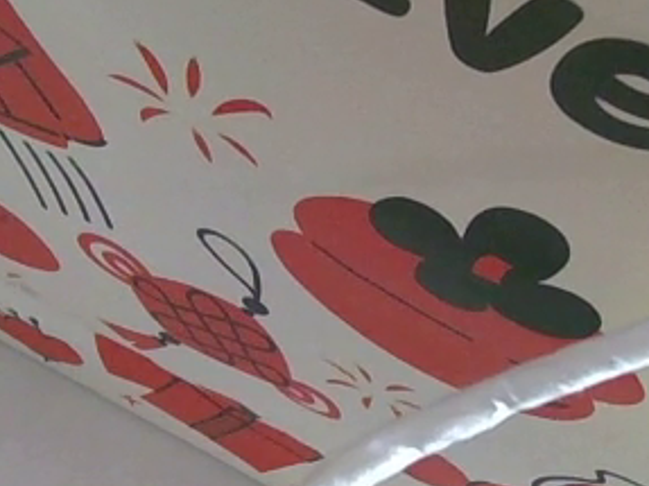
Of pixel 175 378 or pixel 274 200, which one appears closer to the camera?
pixel 274 200

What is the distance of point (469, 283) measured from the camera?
123 mm

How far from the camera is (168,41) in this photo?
0.11m

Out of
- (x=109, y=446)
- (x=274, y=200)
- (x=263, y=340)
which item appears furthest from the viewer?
(x=109, y=446)

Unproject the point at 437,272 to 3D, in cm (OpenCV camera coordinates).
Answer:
(1.6, 0.4, 12.5)

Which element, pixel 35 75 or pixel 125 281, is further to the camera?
pixel 125 281

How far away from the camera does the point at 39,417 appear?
291 millimetres

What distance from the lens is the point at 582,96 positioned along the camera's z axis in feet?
0.28

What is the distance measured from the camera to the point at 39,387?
0.29m

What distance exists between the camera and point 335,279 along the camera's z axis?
0.14 m

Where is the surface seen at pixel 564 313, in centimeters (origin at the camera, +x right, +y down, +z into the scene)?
(3.2, 0.9, 11.9)

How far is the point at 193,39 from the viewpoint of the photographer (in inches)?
4.30

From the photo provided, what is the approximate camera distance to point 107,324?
225mm

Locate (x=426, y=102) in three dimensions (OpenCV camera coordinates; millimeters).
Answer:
(11, -15, 96)

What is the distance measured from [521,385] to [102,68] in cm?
7.1

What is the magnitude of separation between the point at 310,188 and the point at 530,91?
43mm

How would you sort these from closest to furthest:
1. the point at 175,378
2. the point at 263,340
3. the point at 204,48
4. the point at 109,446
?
the point at 204,48 < the point at 263,340 < the point at 175,378 < the point at 109,446

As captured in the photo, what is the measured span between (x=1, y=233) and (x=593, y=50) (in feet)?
0.53

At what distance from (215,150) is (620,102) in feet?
0.20

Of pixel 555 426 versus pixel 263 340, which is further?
pixel 263 340

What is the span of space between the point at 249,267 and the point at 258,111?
47mm

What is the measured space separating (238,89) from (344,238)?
0.095 ft

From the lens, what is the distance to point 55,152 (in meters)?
0.15
